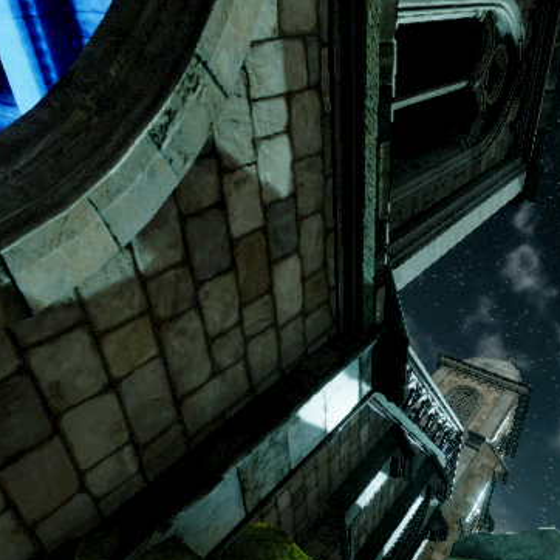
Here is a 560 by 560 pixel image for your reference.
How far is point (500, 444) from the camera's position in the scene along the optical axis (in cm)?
2588

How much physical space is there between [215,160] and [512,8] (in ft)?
20.9

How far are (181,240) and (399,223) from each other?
4.17m

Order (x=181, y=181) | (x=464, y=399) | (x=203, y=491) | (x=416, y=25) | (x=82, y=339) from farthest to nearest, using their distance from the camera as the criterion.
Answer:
(x=464, y=399) → (x=416, y=25) → (x=203, y=491) → (x=181, y=181) → (x=82, y=339)

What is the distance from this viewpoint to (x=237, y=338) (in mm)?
3559

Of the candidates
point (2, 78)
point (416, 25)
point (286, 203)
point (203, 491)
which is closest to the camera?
point (203, 491)

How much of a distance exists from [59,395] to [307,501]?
6.55 m

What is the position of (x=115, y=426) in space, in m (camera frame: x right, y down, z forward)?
(-0.94, 0.86, 2.96)

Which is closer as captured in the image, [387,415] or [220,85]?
[220,85]

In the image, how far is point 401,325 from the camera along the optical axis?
450 cm

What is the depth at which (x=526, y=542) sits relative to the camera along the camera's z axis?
38.8 feet

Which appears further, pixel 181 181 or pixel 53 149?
pixel 181 181

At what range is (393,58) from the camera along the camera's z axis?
3.66 meters

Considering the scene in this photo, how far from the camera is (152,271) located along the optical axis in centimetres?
289

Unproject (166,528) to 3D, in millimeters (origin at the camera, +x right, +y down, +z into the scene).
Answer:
(-678, 1501, 2949)

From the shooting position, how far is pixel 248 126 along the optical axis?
3.15 m

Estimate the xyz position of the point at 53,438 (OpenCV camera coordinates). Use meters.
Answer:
(-1.16, 0.84, 2.70)

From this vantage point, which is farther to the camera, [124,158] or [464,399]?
[464,399]

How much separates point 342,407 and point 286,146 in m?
2.29

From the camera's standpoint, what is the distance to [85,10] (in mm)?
5995

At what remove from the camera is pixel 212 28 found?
2.72m

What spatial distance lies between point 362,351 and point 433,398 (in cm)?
825

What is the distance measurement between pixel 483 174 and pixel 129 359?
23.1 ft
